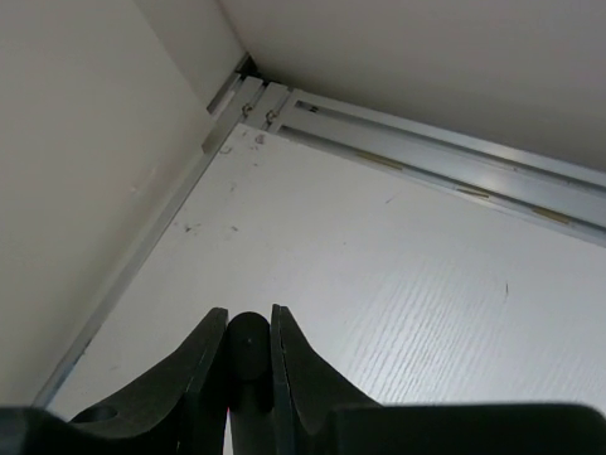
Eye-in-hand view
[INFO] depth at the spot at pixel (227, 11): 0.455 m
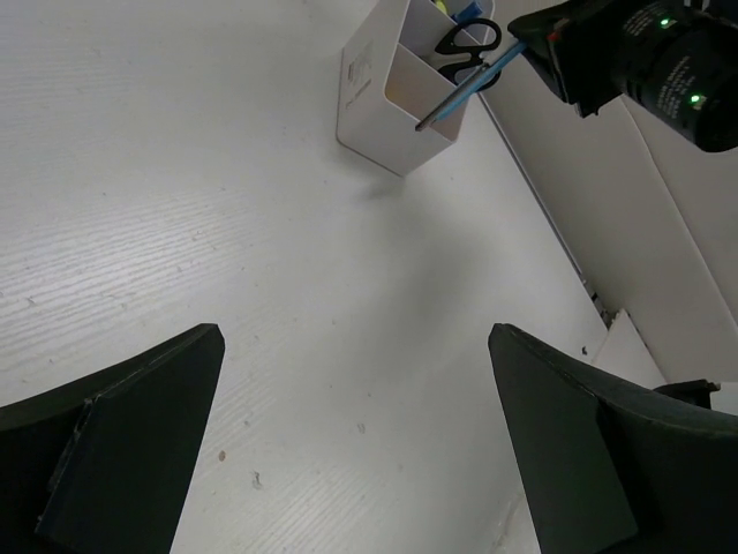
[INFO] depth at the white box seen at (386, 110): 0.393 m
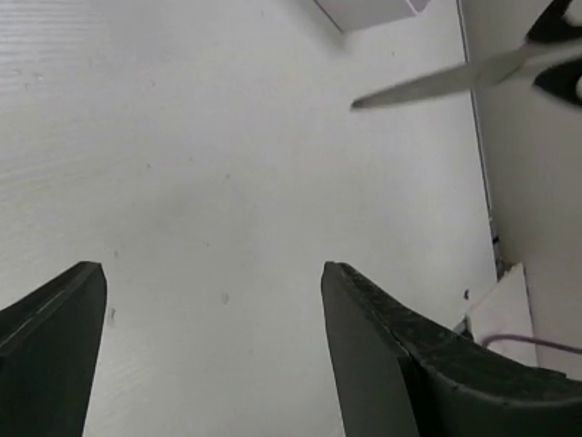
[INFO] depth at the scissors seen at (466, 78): 0.308 m
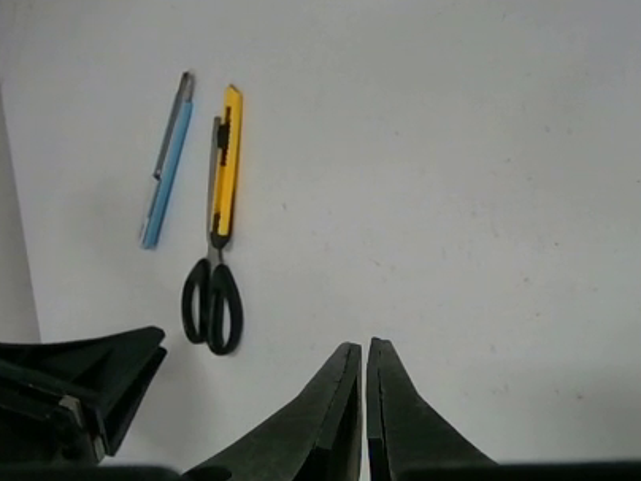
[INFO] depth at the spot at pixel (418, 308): 0.309 m
